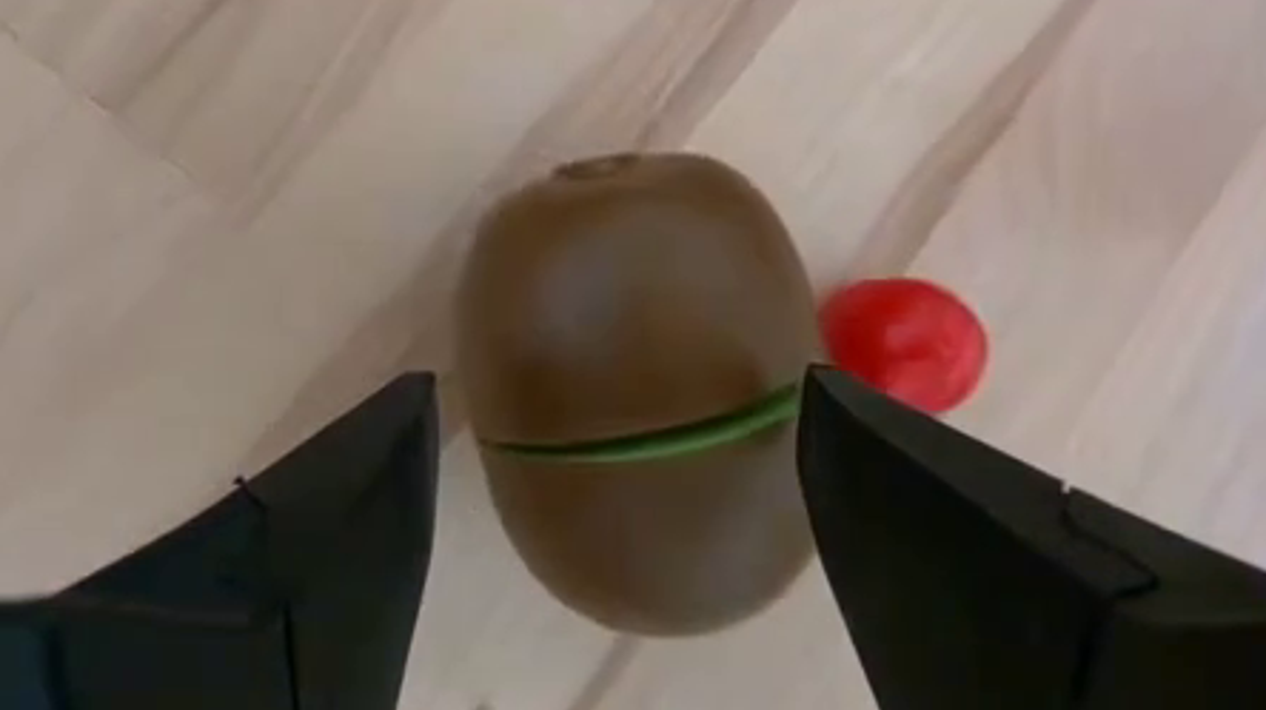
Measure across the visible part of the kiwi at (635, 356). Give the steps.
True span ≈ 7.0 cm
Edge pixels: (628, 630), (641, 154)
Span in pixels = sqrt((641 - 628)^2 + (630 - 154)^2) = 476 px
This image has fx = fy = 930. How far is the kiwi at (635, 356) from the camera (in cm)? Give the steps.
Distance = focal length * true span / span in pixels = 930 * 7.0 / 476 = 13.7 cm
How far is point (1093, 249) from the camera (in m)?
0.180
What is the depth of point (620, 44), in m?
0.160
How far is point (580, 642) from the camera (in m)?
0.153
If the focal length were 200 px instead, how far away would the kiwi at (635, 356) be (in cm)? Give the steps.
Distance = focal length * true span / span in pixels = 200 * 7.0 / 476 = 2.9 cm
